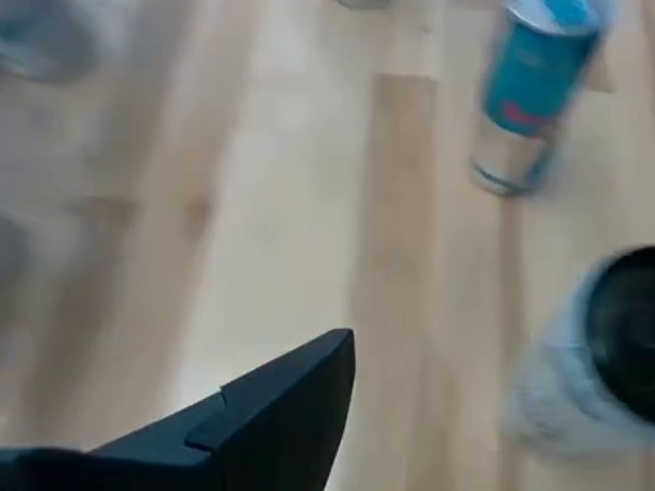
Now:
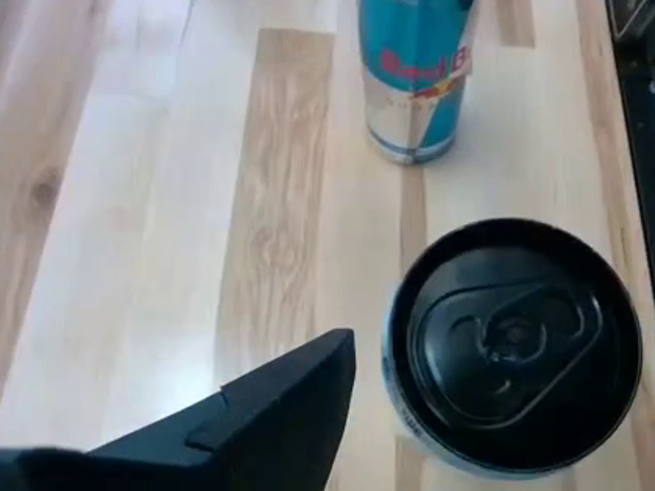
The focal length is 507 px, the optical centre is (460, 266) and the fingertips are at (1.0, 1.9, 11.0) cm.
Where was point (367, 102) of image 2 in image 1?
[477, 141]
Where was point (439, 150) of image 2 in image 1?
[534, 182]
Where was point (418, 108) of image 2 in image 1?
[523, 147]
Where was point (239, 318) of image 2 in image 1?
[364, 315]
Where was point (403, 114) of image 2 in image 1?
[508, 152]
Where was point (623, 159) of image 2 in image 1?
out of view
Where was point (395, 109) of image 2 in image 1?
[502, 148]
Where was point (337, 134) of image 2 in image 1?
[442, 167]
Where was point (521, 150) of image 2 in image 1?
[602, 183]
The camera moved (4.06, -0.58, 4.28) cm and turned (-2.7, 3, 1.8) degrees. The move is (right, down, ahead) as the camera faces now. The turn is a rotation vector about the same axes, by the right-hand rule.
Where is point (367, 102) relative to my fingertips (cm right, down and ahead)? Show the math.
Same point in image 1: (477, 141)
Lens distortion: small
Without the rotation = (477, 141) rotated by (2.7, -3, -1.8) degrees = (446, 115)
Shift in x = 446 - 367 = 79 px
Pixels from centre = 446 - 460 = -14 px
Depth = (focal length * move right - pixels from centre * move ahead) / shift = (507 * 4.06 - (-14) * 4.28) / 79 = (2058.42 - (-59.92)) / 79 = 2118.34 / 79 = 26.8 cm
Right of the camera = (x - centre x) * depth / focal length = (367 - 460) * 26.8 / 507 = -4.9 cm
Down from the camera = (y - centre y) * depth / focal length = (102 - 266) * 26.8 / 507 = -8.7 cm
Offset = (right, down, depth) - fingertips = (-4.9, -8.7, 26.8) - (1.0, 1.9, 11.0) = (-5.9, -10.6, 15.8) cm
Between the fingers? no
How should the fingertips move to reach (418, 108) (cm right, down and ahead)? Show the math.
Same point in image 1: (523, 147)
Lens distortion: small
Without the rotation = (523, 147) rotated by (2.7, -3, -1.8) degrees = (493, 121)
Shift in x = 493 - 418 = 75 px
Pixels from centre = 493 - 460 = 33 px
Depth = (focal length * move right - pixels from centre * move ahead) / shift = (507 * 4.06 - 33 * 4.28) / 75 = (2058.42 - 141.24) / 75 = 1917.18 / 75 = 25.6 cm
Right of the camera = (x - centre x) * depth / focal length = (418 - 460) * 25.6 / 507 = -2.1 cm
Down from the camera = (y - centre y) * depth / focal length = (108 - 266) * 25.6 / 507 = -8.0 cm
Offset = (right, down, depth) - fingertips = (-2.1, -8.0, 25.6) - (1.0, 1.9, 11.0) = (-3.1, -9.9, 14.6) cm
Between the fingers? no
